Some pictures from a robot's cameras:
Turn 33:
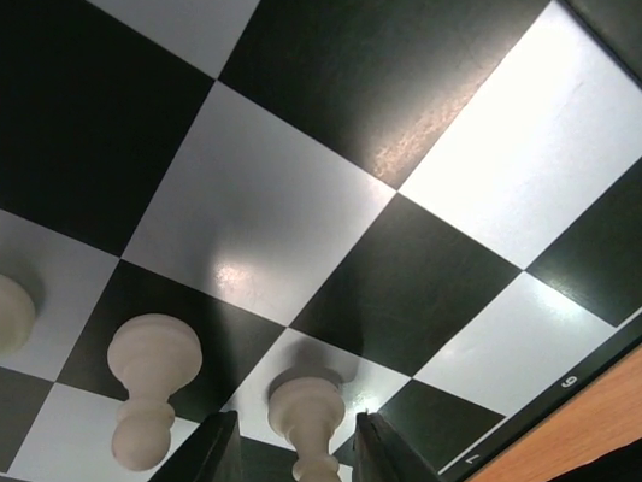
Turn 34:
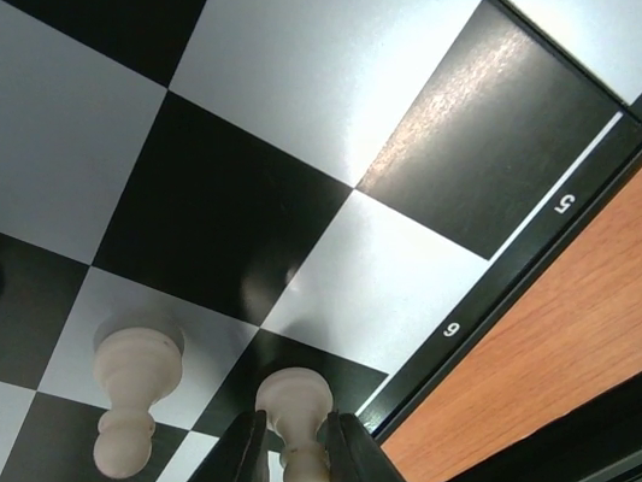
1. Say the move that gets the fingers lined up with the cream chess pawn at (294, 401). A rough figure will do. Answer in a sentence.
To aim the arm at the cream chess pawn at (294, 401), jog it 0 cm left and 1 cm up.
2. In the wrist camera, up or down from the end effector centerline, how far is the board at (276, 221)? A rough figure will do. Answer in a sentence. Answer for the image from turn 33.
Looking through the wrist camera, the vertical separation between the gripper's forward line and the board at (276, 221) is 5 cm up.
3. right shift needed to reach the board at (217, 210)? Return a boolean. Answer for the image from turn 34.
false
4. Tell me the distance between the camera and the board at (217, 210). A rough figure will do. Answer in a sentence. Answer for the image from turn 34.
Measured from the camera, the board at (217, 210) is 7 cm away.
